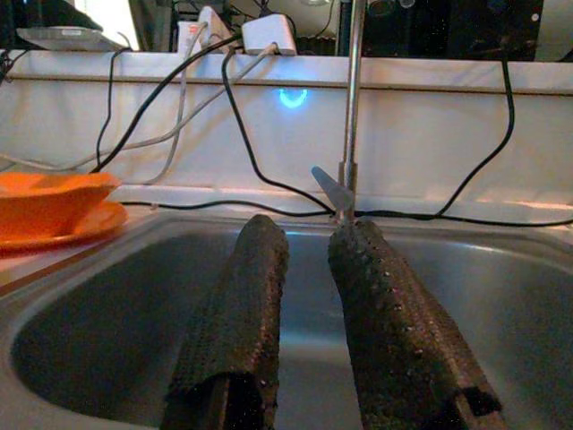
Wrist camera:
Prompt: Distance, point (497, 297) to the faucet at (352, 98), in mm? No need to be exact. Just the number.
Response: 300

Prompt: Estimate how far point (102, 242) lies from point (27, 185) in the physical scene. Answer in mm. No need to be exact. Just the number.
Response: 152

Prompt: Now determine: point (110, 141) or point (102, 242), which is farther from the camera?
Response: point (110, 141)

Prompt: What's the camera depth reading for the faucet at (352, 98), in mm? No need to be exact. Just the number.
Response: 468

